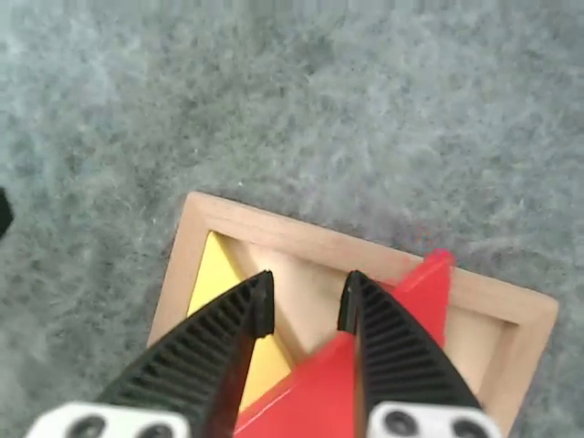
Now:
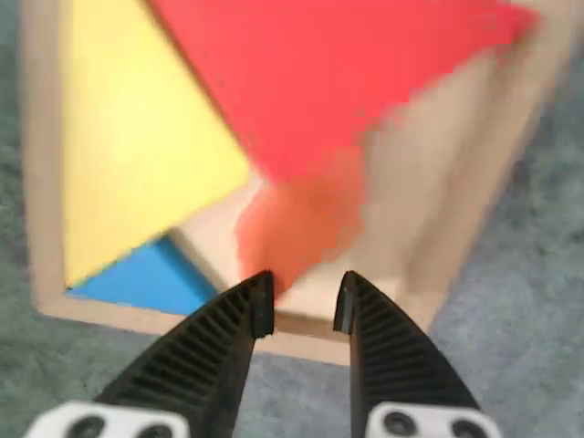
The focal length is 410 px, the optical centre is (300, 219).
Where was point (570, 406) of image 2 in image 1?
out of view
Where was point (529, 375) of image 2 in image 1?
out of view
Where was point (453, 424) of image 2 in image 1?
on the gripper
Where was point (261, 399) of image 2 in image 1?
out of view
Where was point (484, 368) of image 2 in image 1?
out of view
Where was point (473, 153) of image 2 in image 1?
hidden
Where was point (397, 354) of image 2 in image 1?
on the gripper
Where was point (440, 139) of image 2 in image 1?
hidden
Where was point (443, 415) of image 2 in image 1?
on the gripper
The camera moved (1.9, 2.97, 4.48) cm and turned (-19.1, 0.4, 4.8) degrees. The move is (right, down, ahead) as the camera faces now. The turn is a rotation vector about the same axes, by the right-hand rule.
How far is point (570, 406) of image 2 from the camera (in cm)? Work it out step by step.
Match in image 1: out of view, so can't triangulate
Estimated depth ~ 15.7 cm
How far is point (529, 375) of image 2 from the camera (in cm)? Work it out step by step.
Match in image 1: out of view, so can't triangulate
Estimated depth ~ 15.0 cm
